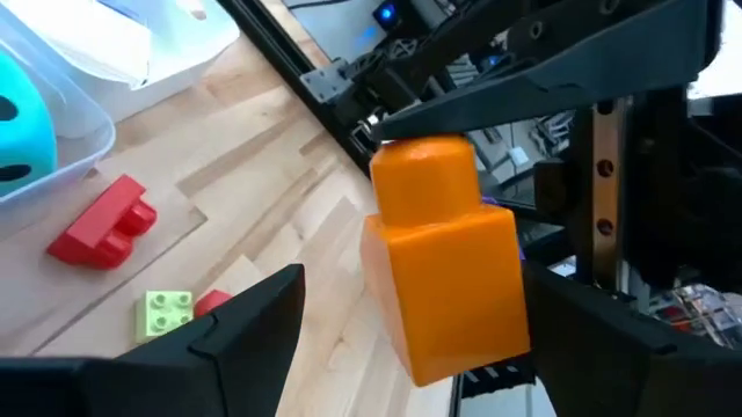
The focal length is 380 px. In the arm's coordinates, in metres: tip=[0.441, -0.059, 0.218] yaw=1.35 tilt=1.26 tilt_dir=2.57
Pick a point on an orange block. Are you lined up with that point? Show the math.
Orange block: pixel (446, 255)
Spot straight below the gripper: (408, 277)
Error right in the image ≈ -0.012 m, ignoring height (the point only appears right of the landing spot because of the viewpoint)
Error up in the image ≈ -0.010 m, ignoring height (the point only appears above the landing spot because of the viewpoint)
Image right, in the arm's axes = (cos(yaw), sin(yaw)) = (cos(1.35), sin(1.35)) = (0.219, 0.976)
Image up, in the arm's axes = (-sin(yaw), cos(yaw)) = (-0.976, 0.219)
Move = error right × image right + error up × image up = -0.012 × (0.219, 0.976) + (-0.010) × (-0.976, 0.219) = (0.007, -0.014) m
Goal = tip + move = (0.441, -0.059) + (0.007, -0.014) = (0.448, -0.073) m
Distance to move = √(0.007² + (-0.014)²) = 0.016 m
Lined up (within 0.02 m)? 0.016 < 0.02, so yes
